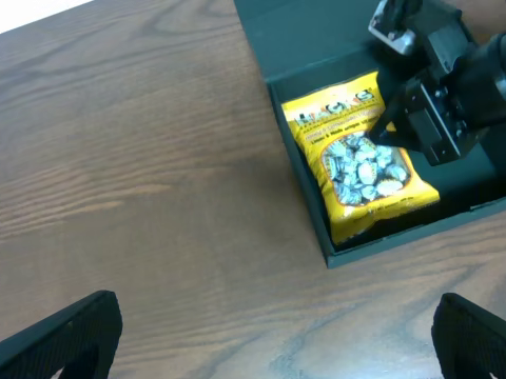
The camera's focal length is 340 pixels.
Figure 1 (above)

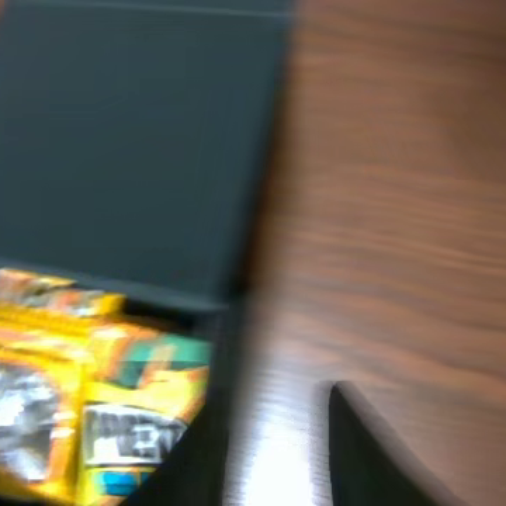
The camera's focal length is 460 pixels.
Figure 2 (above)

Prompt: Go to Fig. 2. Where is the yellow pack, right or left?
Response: left

